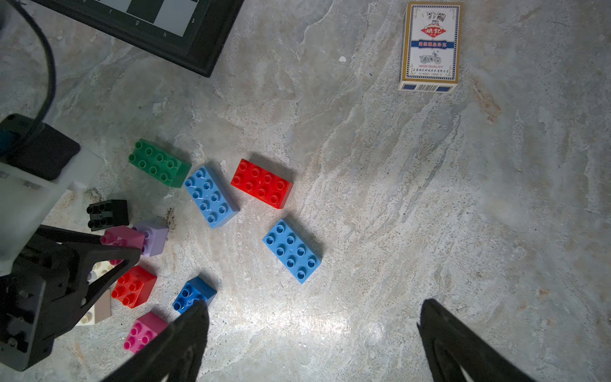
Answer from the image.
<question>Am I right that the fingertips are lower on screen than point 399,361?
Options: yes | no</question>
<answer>no</answer>
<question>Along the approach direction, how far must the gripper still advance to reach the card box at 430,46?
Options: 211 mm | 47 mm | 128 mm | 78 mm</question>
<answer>211 mm</answer>
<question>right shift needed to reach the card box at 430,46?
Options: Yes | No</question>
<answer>Yes</answer>
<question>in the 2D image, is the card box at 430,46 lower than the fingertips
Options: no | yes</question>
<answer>no</answer>
